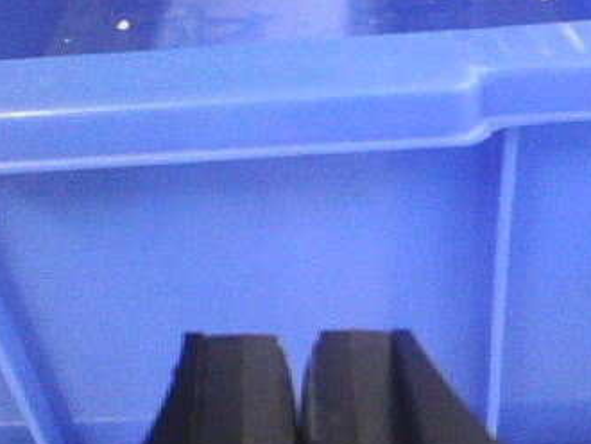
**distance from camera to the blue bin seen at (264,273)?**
Roughly 9.1 inches

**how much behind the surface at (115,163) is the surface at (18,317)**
Roughly 2.3 inches

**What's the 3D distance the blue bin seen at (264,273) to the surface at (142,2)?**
Roughly 15.3 inches

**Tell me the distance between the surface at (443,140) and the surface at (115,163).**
Roughly 2.7 inches

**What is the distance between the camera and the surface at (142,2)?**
Roughly 22.6 inches

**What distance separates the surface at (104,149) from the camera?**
Roughly 7.3 inches

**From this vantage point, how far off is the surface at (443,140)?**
Roughly 7.2 inches

